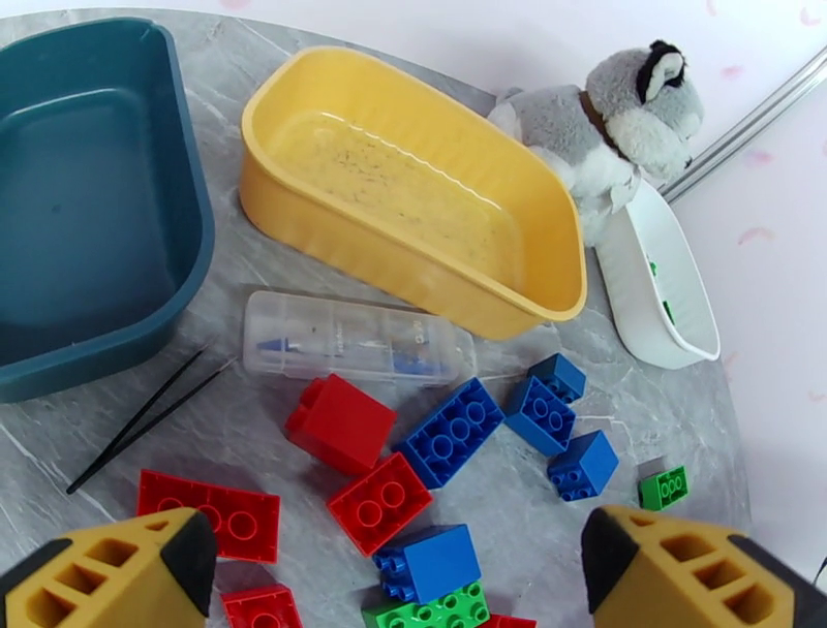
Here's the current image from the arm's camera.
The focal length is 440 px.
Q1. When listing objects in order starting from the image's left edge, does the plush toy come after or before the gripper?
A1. after

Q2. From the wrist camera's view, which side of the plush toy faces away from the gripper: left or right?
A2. right

